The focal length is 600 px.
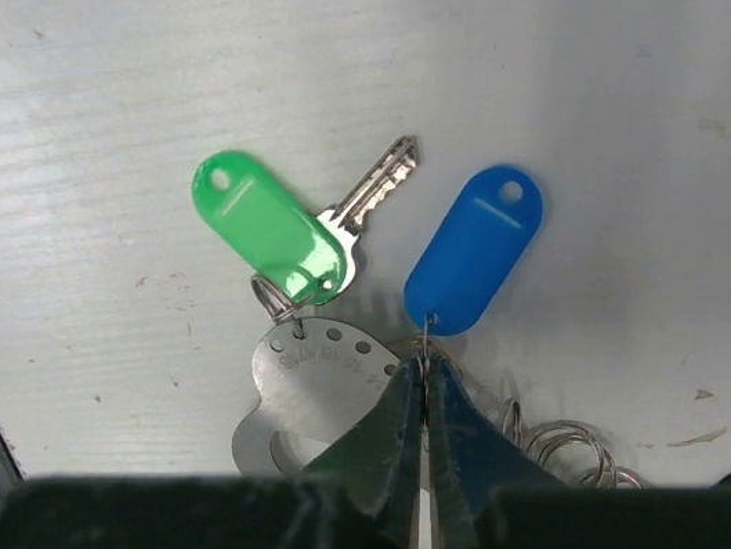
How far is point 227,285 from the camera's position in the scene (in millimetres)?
179

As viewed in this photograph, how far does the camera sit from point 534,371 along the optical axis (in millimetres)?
171

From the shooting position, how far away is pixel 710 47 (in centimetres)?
13.1

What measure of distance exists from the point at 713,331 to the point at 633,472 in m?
0.054

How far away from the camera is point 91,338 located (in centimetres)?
19.4

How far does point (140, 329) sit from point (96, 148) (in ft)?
0.180

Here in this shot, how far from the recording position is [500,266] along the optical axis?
0.154 metres

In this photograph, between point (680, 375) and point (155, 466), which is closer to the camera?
point (680, 375)

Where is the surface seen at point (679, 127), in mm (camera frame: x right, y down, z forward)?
(76, -36, 139)

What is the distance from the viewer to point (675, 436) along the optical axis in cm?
17.1

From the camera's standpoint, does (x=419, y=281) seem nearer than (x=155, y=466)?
Yes

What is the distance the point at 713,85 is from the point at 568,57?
35 mm

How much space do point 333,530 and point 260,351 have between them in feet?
0.470

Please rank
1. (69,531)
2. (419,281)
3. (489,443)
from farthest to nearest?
(419,281)
(489,443)
(69,531)

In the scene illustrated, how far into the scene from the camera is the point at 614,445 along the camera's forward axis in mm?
176

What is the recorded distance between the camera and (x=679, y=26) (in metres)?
0.131

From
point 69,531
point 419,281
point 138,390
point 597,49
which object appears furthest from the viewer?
point 138,390

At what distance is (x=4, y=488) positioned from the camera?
240mm

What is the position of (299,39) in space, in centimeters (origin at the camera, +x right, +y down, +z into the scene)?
(-1.5, -5.6, 14.9)

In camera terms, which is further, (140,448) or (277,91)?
(140,448)

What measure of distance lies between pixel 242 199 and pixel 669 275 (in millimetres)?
116

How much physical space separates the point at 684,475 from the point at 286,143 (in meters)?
0.156

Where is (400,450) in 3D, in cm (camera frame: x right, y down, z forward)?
(0.5, 2.6, 8.8)
